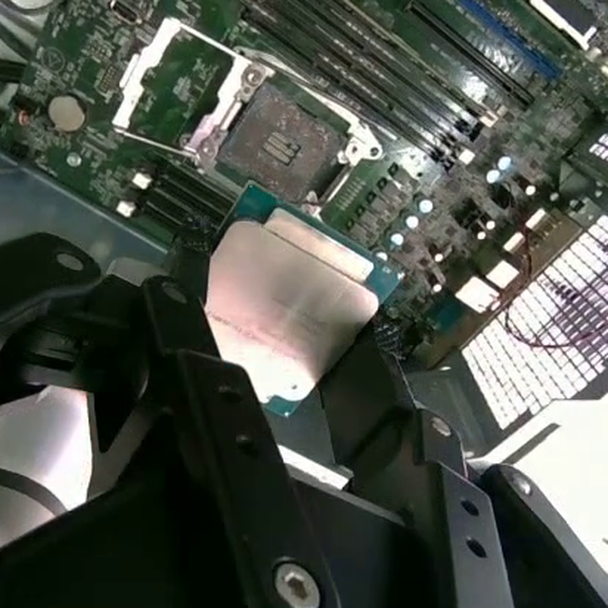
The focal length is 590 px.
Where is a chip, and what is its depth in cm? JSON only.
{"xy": [281, 146], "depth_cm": 34.1}
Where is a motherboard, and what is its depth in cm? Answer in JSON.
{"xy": [418, 120], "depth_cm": 33.1}
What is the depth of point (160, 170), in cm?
34.9
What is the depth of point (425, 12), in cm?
30.2
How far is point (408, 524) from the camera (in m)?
0.092
